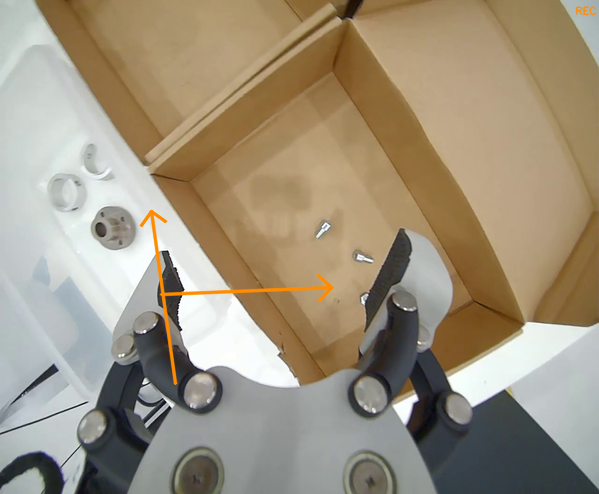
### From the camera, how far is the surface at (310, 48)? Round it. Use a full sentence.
From the lens, the surface at (310, 48) is about 18 cm away.

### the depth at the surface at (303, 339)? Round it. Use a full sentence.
Judging by eye, the surface at (303, 339) is 28 cm from the camera.

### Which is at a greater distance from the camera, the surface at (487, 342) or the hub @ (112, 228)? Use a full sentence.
Comparing the surface at (487, 342) with the hub @ (112, 228), the object at greater depth is the hub @ (112, 228).

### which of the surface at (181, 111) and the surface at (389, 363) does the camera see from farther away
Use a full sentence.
Between the surface at (389, 363) and the surface at (181, 111), the one that lies farther from the camera is the surface at (181, 111).

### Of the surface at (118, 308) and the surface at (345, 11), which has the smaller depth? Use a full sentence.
Checking the surface at (118, 308) against the surface at (345, 11), the one with less depth is the surface at (345, 11).

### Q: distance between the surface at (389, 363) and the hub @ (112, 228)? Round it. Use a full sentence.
The segment joining the surface at (389, 363) and the hub @ (112, 228) has a length of 31 cm.

